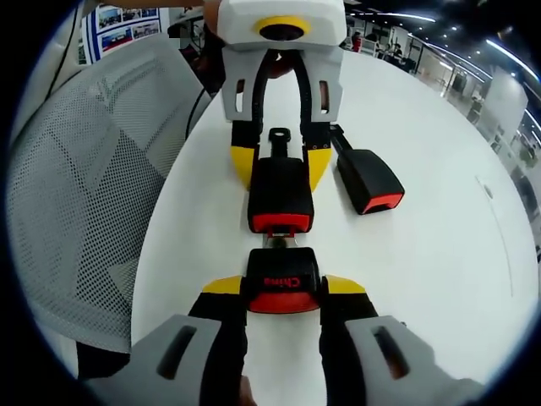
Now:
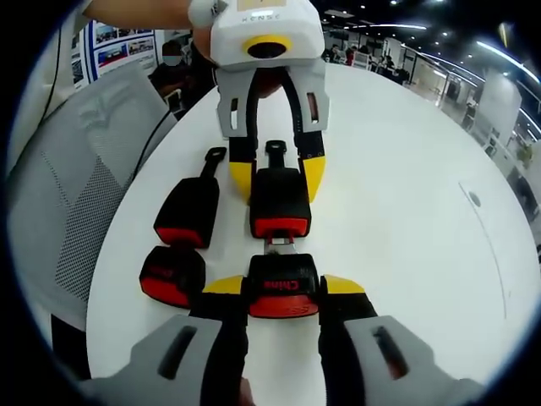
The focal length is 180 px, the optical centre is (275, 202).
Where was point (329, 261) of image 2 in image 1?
[406, 238]
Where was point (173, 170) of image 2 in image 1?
hidden
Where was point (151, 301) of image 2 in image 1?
hidden
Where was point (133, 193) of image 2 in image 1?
[181, 172]
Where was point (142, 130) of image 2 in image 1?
[179, 104]
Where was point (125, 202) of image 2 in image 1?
[172, 183]
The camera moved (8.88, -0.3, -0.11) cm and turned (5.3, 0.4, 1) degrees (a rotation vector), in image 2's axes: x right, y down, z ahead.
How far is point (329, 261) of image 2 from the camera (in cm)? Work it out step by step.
Match in image 1: (406, 238)
Lens distortion: too large to triangulate
Depth by eye ≈ 14.7 cm
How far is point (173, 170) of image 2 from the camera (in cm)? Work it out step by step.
Match in image 1: hidden, so can't triangulate
Depth by eye ≈ 23.0 cm
